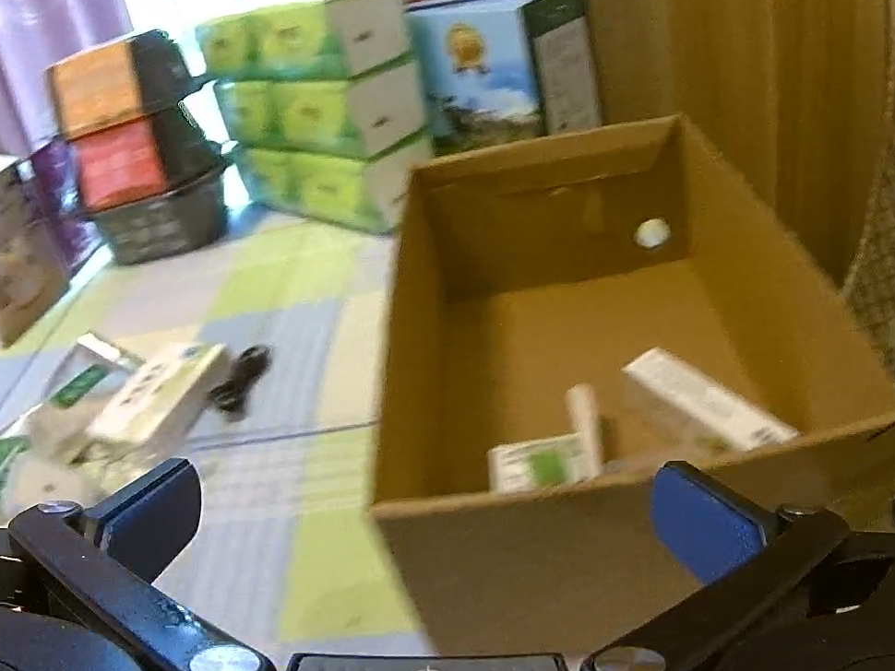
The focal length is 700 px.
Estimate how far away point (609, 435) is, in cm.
42.5
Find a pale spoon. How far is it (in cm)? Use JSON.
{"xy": [583, 419], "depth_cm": 39.2}
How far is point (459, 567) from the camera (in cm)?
26.0
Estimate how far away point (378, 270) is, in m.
0.667
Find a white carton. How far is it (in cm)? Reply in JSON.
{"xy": [706, 401], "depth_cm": 37.2}
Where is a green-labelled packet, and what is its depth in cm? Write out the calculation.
Position in the image: (544, 465)
Opposite edges: (488, 473), (585, 457)
Apparent size = sqrt((585 - 488)^2 + (473 - 457)^2) = 98 px
True size: about 5.5 cm
Depth = focal length * true size / apparent size = 700 * 5.5 / 98 = 39.3 cm
